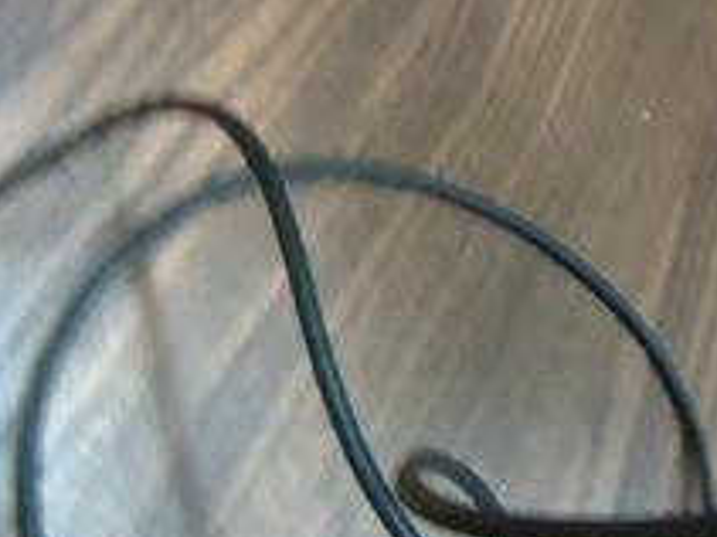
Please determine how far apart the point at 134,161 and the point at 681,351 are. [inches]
About 6.2 inches apart.
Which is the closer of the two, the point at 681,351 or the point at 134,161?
The point at 134,161.
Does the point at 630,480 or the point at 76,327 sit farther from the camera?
That would be the point at 630,480.
